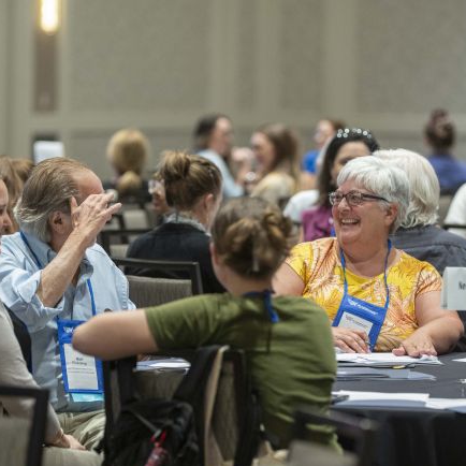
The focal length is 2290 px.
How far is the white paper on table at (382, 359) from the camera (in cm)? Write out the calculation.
Edges: (336, 359), (439, 359)
Actual size ≈ 29.6 cm
Apparent size = 439 − 336 = 103 px
Depth = focal length × actual size ÷ apparent size = 2290 × 29.6 ÷ 103 = 658.1 cm
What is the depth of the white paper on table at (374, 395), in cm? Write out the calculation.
Edges: (333, 395), (429, 396)
Actual size ≈ 23.5 cm
Apparent size = √((429 − 333)² + (396 − 395)²) = 96 px
Depth = focal length × actual size ÷ apparent size = 2290 × 23.5 ÷ 96 = 560.6 cm
